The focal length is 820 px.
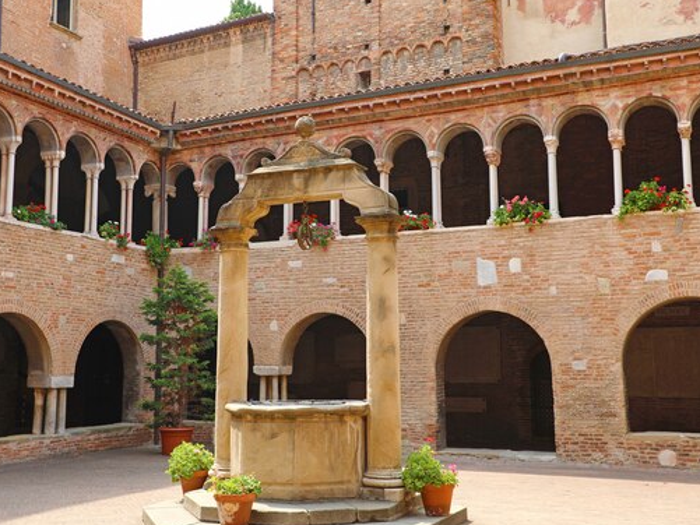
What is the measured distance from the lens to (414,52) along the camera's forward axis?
824 inches

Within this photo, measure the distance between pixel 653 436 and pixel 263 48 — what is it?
14.7m

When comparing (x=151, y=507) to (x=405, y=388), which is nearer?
(x=151, y=507)

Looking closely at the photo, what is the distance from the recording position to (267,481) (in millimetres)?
8677

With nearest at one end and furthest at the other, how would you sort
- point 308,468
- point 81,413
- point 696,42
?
point 308,468 < point 696,42 < point 81,413

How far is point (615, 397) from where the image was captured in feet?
46.6

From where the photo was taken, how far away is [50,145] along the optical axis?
632 inches

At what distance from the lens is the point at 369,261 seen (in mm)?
9332

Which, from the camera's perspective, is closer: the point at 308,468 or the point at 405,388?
the point at 308,468

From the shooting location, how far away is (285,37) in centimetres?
2245

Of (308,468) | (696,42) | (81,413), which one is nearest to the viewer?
(308,468)

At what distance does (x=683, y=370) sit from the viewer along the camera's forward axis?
17.2 m

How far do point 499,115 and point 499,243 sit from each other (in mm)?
2527

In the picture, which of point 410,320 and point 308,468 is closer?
point 308,468

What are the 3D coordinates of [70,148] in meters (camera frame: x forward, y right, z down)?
(18.93, -6.46, -2.63)

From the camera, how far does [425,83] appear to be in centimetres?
1604

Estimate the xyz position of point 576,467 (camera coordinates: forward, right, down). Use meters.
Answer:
(14.17, 3.87, 3.50)

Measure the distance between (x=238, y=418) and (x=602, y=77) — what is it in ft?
31.7

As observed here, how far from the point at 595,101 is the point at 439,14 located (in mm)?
6866

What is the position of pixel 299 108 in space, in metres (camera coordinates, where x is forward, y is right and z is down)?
(17.25, -1.06, -3.24)

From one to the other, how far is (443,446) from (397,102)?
6.78 metres

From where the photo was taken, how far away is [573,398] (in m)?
14.5

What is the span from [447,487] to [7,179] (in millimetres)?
10315
